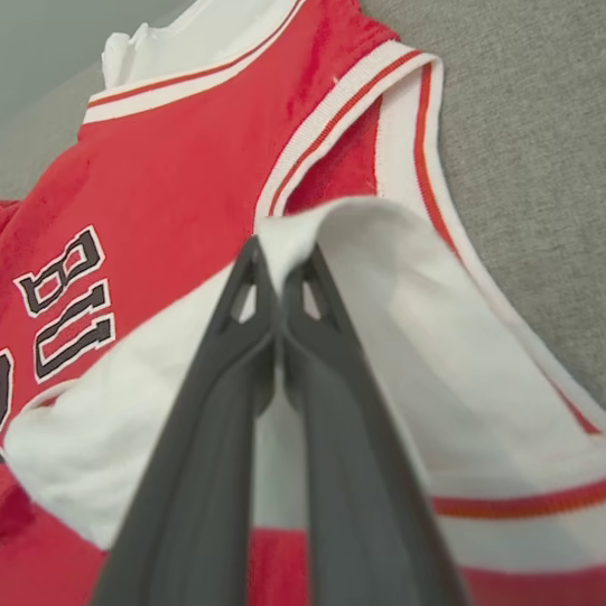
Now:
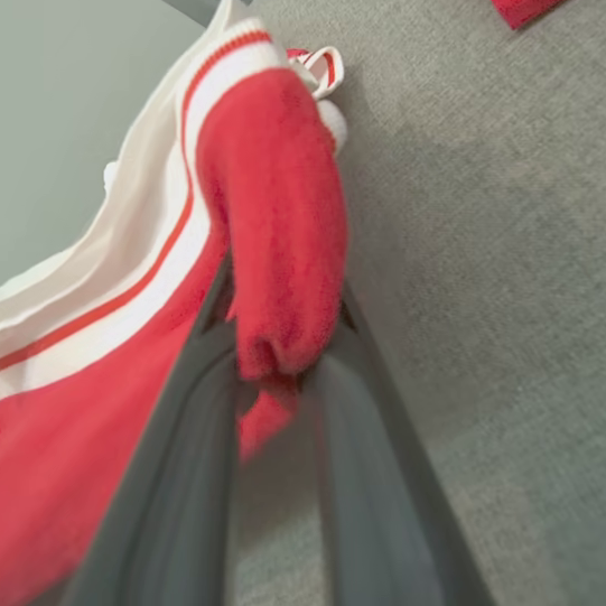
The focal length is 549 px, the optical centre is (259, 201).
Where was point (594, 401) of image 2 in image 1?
out of view
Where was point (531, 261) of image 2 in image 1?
out of view
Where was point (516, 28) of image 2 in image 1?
out of view
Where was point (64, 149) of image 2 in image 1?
out of view
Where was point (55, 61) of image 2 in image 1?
out of view
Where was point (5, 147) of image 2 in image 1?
out of view
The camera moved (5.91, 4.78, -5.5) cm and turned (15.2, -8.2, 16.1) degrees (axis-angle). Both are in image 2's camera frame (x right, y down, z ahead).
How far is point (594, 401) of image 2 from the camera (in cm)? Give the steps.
Match in image 1: out of view, so can't triangulate
Depth ≈ 10.4 cm
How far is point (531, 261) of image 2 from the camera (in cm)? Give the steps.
Match in image 1: out of view, so can't triangulate
Depth ≈ 12.3 cm
